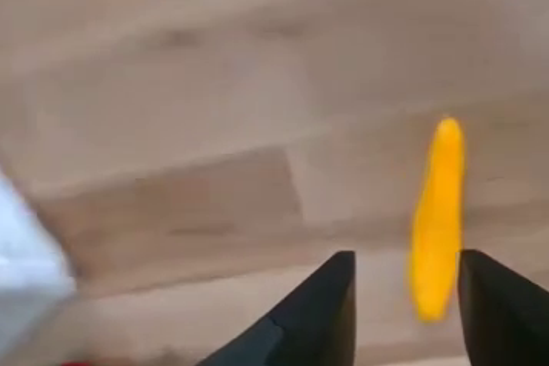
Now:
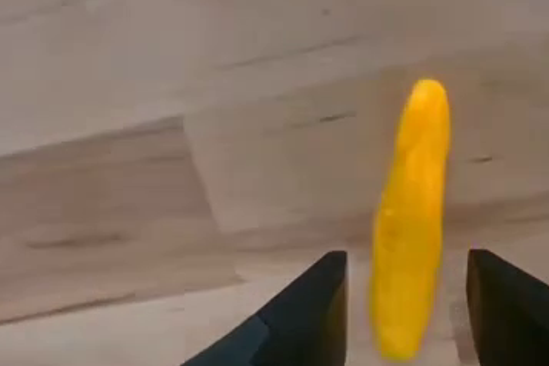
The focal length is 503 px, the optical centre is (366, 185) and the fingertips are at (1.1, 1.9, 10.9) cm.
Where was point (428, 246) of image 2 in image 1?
[451, 237]
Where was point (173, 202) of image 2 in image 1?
[273, 203]
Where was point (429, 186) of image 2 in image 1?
[450, 195]
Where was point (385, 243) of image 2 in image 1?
[419, 235]
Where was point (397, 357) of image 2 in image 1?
[428, 318]
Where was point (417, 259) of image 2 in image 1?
[442, 247]
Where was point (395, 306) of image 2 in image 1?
[427, 280]
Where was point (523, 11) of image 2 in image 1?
[521, 74]
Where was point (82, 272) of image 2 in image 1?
[207, 252]
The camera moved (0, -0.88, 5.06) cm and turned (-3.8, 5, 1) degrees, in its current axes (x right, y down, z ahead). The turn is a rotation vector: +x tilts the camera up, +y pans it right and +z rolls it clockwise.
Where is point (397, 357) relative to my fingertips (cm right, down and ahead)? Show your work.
Same point in image 1: (428, 318)
Lens distortion: small
With the camera's turn undone = (428, 318) rotated by (3.8, -5, -1) degrees = (385, 281)
Parallax in y = 281 - 357 = -76 px
Pixels from centre = 281 - 185 = 96 px
Depth = (focal length * move down - pixels from centre * move ahead) / parallax = (503 * (-0.88) - 96 * 5.06) / (-76) = (-442.64 - 485.76) / (-76) = -928.4 / (-76) = 12.2 cm
Right of the camera = (x - centre x) * depth / focal length = (397 - 366) * 12.2 / 503 = 0.8 cm
Down from the camera = (y - centre y) * depth / focal length = (357 - 185) * 12.2 / 503 = 4.2 cm
From the fingertips = (right, down, depth) - fingertips = (0.8, 4.2, 12.2) - (1.1, 1.9, 10.9) = (-0.3, 2.3, 1.3) cm
Between the fingers? no
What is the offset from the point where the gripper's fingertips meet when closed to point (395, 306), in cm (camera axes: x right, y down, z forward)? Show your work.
Same point in image 1: (427, 280)
Lens distortion: small
With the camera's turn undone = (427, 280) rotated by (3.8, -5, -1) degrees = (384, 245)
Parallax in y = 245 - 306 = -61 px
Pixels from centre = 245 - 185 = 60 px
Depth = (focal length * move down - pixels from centre * move ahead) / parallax = (503 * (-0.88) - 60 * 5.06) / (-61) = (-442.64 - 303.6) / (-61) = -746.24 / (-61) = 12.2 cm
Right of the camera = (x - centre x) * depth / focal length = (395 - 366) * 12.2 / 503 = 0.7 cm
Down from the camera = (y - centre y) * depth / focal length = (306 - 185) * 12.2 / 503 = 2.9 cm
From the fingertips = (right, down, depth) - fingertips = (0.7, 2.9, 12.2) - (1.1, 1.9, 10.9) = (-0.4, 1.0, 1.3) cm
Between the fingers? maybe
